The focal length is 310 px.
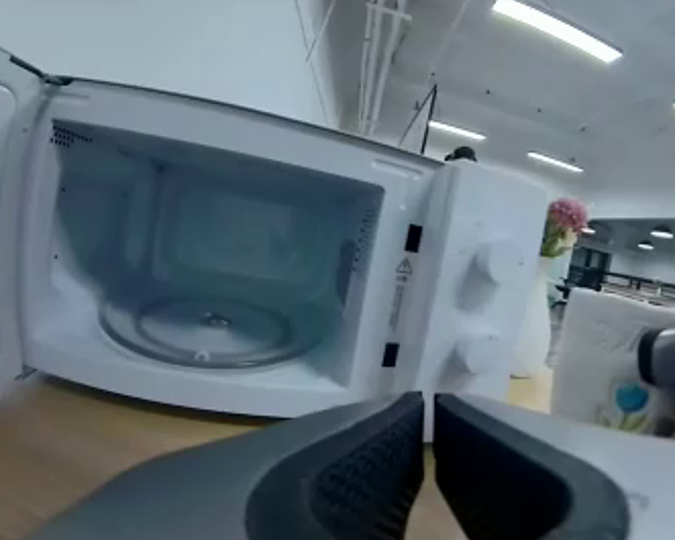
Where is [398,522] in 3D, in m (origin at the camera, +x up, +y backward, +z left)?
(-0.085, -0.088, -0.015)

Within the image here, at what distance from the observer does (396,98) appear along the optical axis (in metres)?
4.84

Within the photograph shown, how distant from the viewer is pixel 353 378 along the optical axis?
26.4 centimetres

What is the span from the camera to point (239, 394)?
257 mm

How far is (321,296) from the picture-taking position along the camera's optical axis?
0.52 meters

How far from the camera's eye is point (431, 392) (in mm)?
240

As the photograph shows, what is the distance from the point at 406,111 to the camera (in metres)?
4.89

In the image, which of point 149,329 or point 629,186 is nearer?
point 149,329

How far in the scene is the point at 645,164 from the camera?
3588 mm

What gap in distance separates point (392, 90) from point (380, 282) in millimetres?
5567

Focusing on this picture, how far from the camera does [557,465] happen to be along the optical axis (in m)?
0.05

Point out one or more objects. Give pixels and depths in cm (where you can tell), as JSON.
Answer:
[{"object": "glass turntable", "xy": [198, 327]}, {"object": "white microwave", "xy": [255, 261], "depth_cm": 52.3}]

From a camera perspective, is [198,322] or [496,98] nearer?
[198,322]

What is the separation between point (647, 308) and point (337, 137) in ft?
0.75

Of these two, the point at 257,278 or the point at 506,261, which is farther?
the point at 257,278

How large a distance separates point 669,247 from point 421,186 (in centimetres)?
647.6

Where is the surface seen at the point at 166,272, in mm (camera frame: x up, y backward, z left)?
(-7, -494, 276)

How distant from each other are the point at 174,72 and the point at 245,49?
54.3cm
